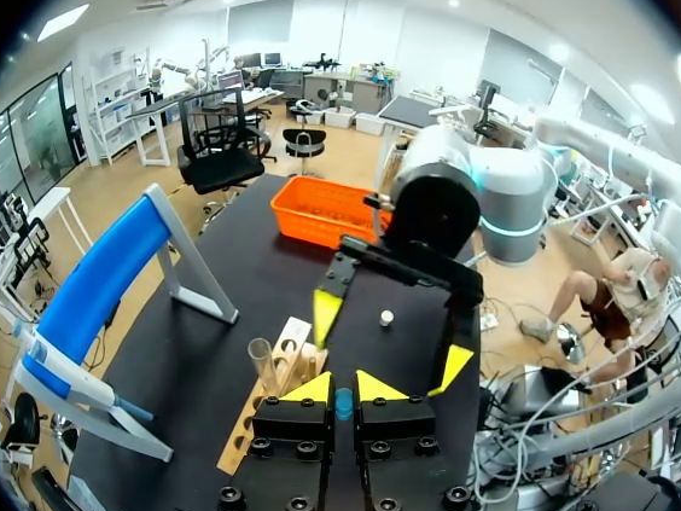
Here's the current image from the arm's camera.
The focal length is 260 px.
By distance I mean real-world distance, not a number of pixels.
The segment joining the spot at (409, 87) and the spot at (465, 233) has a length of 5.02 m.
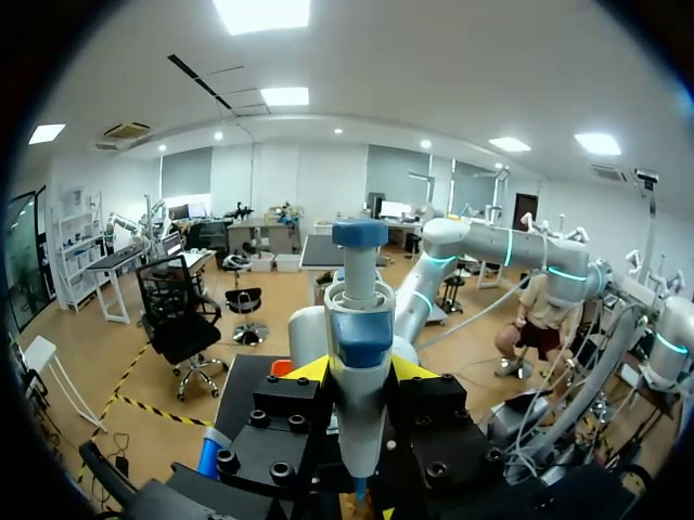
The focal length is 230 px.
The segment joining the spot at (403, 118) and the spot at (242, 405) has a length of 3.98 m.
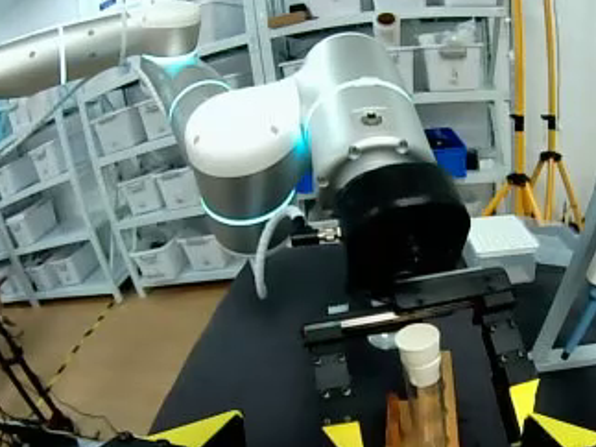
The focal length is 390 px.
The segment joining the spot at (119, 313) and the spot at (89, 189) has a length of 0.96 m.
